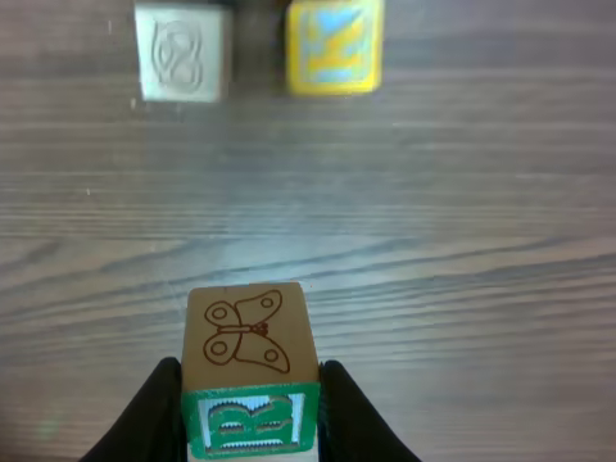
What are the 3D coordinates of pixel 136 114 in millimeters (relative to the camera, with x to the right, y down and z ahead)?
(-77, -52, 180)

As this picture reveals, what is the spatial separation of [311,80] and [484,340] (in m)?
0.180

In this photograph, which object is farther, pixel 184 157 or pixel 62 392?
pixel 62 392

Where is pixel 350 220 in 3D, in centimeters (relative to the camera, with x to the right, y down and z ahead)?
(2.0, -0.5, 20.7)

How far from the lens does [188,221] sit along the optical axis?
8.07 inches

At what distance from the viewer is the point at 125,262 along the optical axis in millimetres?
215

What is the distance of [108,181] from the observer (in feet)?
0.636

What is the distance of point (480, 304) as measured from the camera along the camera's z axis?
23.3cm

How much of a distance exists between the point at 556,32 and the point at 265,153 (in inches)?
4.92

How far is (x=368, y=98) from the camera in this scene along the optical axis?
0.591 ft

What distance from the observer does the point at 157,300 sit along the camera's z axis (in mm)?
228

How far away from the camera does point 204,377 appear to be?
85 millimetres

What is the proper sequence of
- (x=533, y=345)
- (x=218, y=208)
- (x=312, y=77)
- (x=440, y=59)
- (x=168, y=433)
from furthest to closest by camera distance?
(x=533, y=345)
(x=218, y=208)
(x=440, y=59)
(x=312, y=77)
(x=168, y=433)

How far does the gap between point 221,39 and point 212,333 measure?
0.102m

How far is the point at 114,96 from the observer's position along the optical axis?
0.175 metres

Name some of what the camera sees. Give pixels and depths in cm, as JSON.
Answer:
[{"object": "whitish cube", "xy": [184, 54], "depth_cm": 14.1}, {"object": "butterfly cube", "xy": [248, 330], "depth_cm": 9.6}]

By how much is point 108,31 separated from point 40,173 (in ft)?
0.256

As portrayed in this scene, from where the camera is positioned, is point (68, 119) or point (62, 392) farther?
point (62, 392)
